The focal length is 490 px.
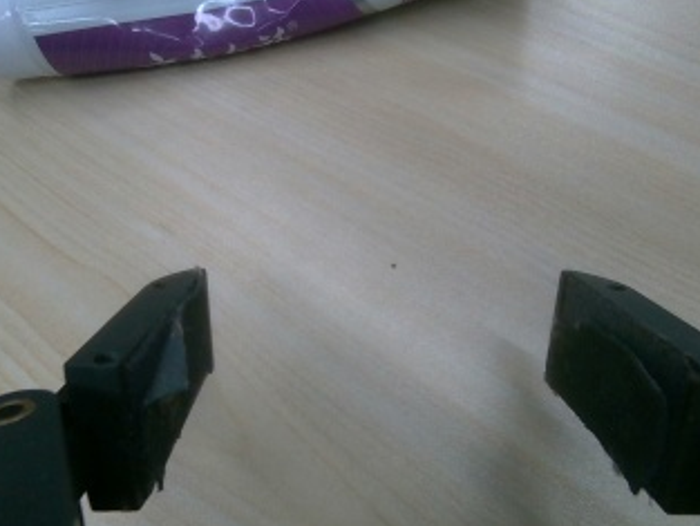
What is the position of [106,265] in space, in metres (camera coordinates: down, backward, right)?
(0.001, -0.138, -0.071)

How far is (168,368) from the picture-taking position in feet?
0.24

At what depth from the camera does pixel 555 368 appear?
9.7cm

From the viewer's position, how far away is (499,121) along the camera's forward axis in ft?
0.49

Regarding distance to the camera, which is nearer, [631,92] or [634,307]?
[634,307]

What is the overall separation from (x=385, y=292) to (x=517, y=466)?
0.168 feet

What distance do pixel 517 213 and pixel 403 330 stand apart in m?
0.05

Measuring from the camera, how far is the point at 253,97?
6.33 inches

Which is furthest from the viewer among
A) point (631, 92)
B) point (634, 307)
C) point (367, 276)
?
point (631, 92)

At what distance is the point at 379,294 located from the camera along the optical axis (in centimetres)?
12.9

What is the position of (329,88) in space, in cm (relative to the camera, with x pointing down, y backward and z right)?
(-5.8, -16.0, -0.7)

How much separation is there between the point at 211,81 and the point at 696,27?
6.34 inches

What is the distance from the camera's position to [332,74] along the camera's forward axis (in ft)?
0.53

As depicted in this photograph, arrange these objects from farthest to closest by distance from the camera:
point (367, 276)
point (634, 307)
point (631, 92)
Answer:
point (631, 92) > point (367, 276) > point (634, 307)

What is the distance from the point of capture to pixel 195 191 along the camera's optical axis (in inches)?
5.78

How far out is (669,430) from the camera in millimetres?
66

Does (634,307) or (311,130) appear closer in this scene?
(634,307)

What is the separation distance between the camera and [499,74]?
158mm

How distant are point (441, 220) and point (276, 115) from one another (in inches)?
2.54

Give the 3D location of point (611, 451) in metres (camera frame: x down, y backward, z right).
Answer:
(0.030, -0.078, 0.042)

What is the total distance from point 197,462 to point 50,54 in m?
0.14

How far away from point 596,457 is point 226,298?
0.319 feet

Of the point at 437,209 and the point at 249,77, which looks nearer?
the point at 437,209
